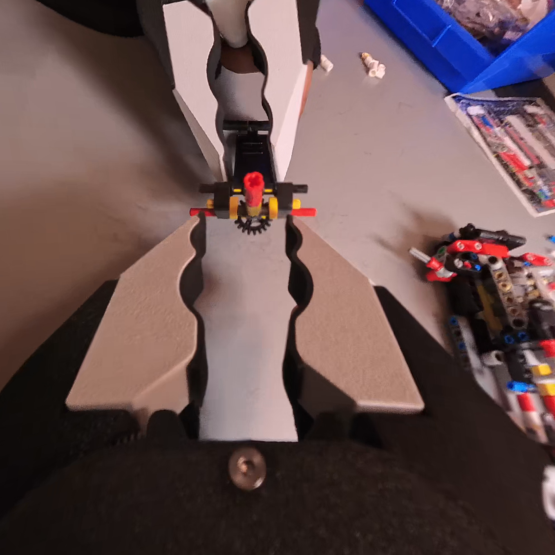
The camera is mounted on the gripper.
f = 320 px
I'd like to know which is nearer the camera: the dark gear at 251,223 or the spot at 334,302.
That would be the spot at 334,302.
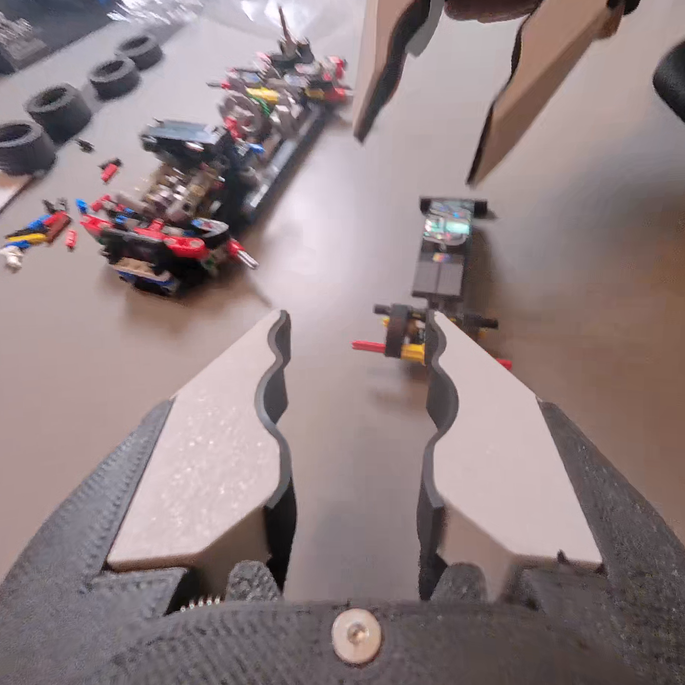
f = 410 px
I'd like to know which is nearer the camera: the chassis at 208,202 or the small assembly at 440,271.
That would be the small assembly.
